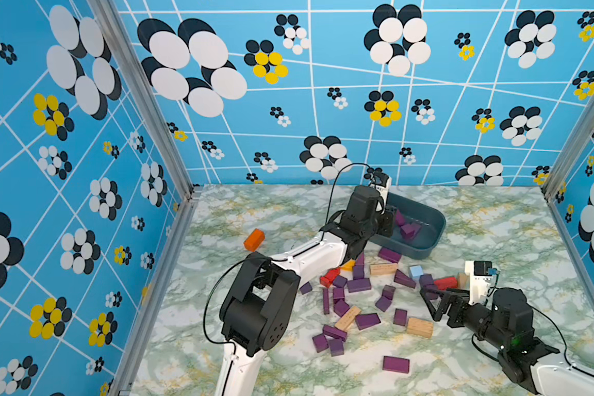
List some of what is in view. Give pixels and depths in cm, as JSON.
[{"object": "natural wood large brick", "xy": [415, 326], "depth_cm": 90.5}, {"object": "dark teal storage bin", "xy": [432, 220], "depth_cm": 110.3}, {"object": "purple brick beside bin", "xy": [386, 254], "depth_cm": 106.0}, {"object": "purple long brick", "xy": [364, 321], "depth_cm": 93.7}, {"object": "natural wood slanted brick", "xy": [343, 325], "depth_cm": 92.6}, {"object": "lone purple brick", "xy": [400, 364], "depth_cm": 86.6}]
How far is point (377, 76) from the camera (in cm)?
97.1
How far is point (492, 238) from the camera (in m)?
1.107
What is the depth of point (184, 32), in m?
0.890
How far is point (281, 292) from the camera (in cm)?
55.8
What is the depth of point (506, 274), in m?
1.028
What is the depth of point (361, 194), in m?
0.777
